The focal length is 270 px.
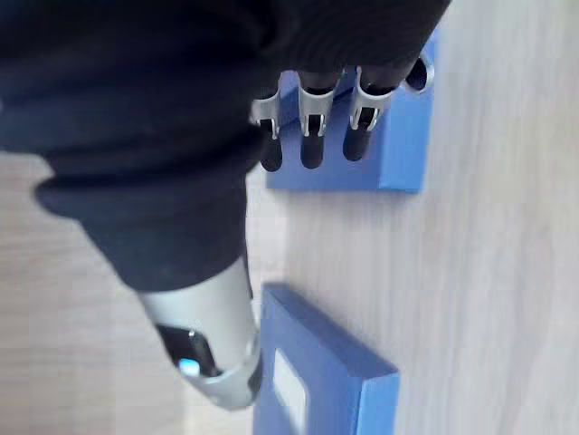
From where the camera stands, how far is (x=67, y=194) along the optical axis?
2.12 inches

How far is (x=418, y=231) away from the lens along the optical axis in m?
0.209

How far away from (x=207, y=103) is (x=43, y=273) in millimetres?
392

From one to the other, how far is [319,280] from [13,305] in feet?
1.181

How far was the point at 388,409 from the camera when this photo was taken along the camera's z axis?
224mm

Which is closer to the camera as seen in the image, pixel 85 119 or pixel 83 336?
pixel 85 119

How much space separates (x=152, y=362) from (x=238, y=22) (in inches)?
16.83

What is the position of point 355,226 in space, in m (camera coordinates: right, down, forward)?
(0.076, -0.002, 0.271)

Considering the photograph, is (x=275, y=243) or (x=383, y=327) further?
(x=275, y=243)

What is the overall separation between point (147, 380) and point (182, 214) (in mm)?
409

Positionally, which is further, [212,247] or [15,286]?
[15,286]

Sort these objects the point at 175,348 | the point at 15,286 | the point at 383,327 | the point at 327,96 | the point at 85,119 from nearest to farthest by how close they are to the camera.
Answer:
1. the point at 85,119
2. the point at 175,348
3. the point at 327,96
4. the point at 383,327
5. the point at 15,286

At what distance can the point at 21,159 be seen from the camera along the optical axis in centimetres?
32.2

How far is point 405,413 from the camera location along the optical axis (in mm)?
219

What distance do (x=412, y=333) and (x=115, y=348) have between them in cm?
35.6

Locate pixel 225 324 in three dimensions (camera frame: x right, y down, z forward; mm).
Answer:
(-18, 32, 92)

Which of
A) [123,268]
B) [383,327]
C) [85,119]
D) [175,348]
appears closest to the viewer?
[85,119]

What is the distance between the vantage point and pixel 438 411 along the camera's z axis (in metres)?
0.193

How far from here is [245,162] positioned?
0.067m

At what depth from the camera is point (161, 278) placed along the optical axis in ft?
0.243

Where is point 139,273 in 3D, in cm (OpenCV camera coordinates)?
(-3.7, 1.2, 7.3)

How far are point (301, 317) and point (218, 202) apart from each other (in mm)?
273

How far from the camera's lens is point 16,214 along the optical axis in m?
0.318
